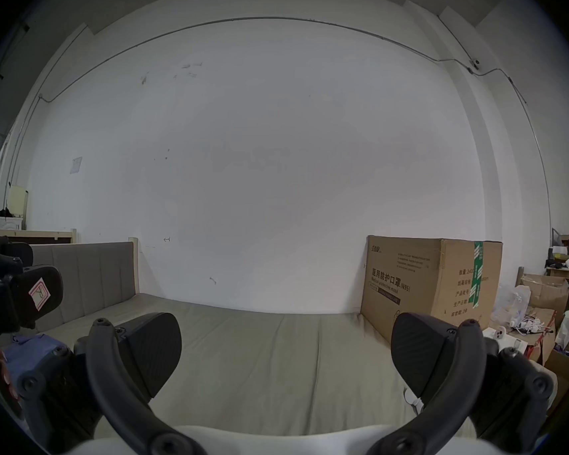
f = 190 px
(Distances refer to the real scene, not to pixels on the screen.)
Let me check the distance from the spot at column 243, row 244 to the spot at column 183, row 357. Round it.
69 centimeters
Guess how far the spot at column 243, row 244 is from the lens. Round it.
107 centimeters
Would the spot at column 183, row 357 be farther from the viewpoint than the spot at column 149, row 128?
no
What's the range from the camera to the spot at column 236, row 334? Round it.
76 centimeters
